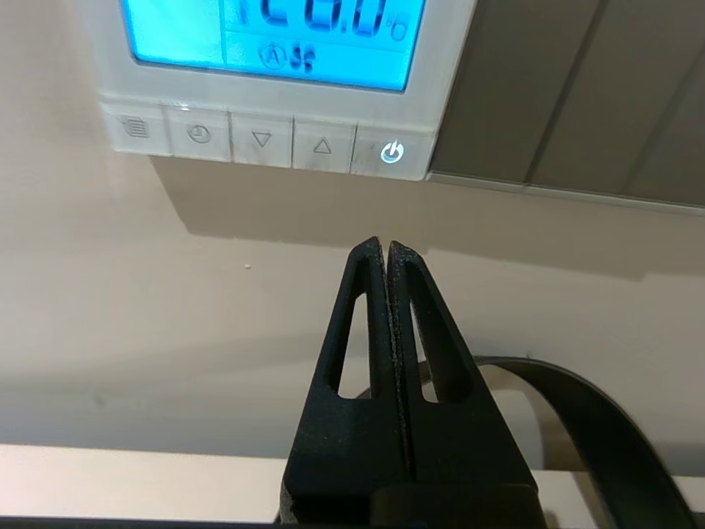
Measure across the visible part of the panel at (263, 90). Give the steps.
Real size ~ 8.4 cm
Edge pixels: (98, 90), (450, 90)
Apparent size = 450 - 98 = 352 px
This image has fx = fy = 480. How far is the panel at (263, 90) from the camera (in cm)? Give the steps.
Distance = focal length * real size / apparent size = 480 * 8.4 / 352 = 11.5 cm
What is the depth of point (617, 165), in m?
0.131
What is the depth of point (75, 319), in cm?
20.7
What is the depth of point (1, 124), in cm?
13.9
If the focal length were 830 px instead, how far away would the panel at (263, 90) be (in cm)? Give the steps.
Distance = focal length * real size / apparent size = 830 * 8.4 / 352 = 19.8 cm
